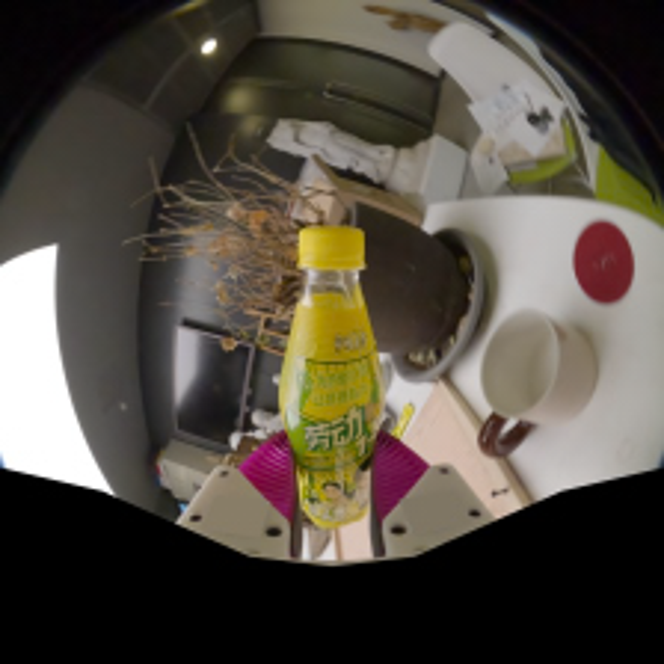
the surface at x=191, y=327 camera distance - 7.9 ft
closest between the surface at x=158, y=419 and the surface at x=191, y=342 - The surface at x=191, y=342
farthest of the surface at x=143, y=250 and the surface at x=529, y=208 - The surface at x=143, y=250
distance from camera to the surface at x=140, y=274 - 7.3 ft
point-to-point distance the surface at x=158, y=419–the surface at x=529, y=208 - 13.1 ft
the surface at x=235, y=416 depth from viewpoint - 9.2 ft
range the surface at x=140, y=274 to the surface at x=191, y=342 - 3.3 ft
